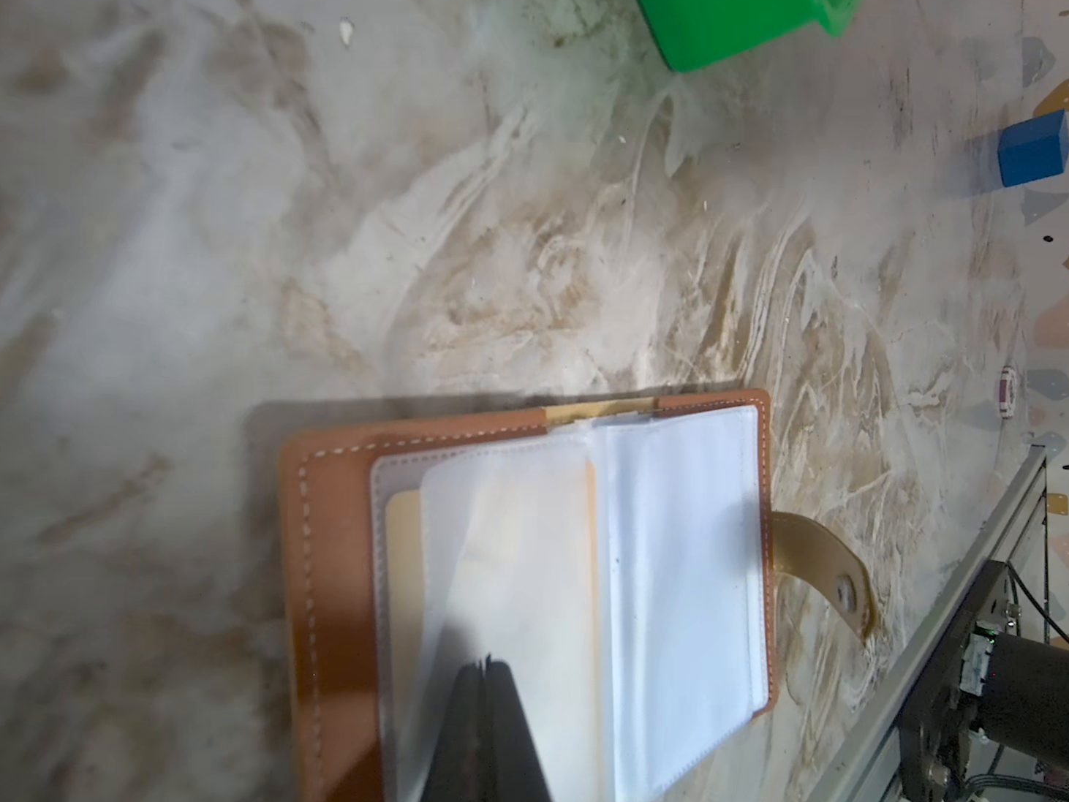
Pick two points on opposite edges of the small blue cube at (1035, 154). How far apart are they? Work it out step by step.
True size ≈ 3.9 cm
Edge pixels: (1027, 121), (1041, 178)
Apparent size = √((1041 - 1027)² + (178 - 121)²) = 59 px
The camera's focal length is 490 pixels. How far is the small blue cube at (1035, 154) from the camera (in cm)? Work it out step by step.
Distance = focal length × true size / apparent size = 490 × 3.9 / 59 = 32.4 cm
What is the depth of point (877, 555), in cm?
24.8
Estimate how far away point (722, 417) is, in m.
0.150
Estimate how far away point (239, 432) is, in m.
0.083
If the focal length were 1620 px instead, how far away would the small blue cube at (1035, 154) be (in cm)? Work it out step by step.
Distance = focal length × true size / apparent size = 1620 × 3.9 / 59 = 107.1 cm
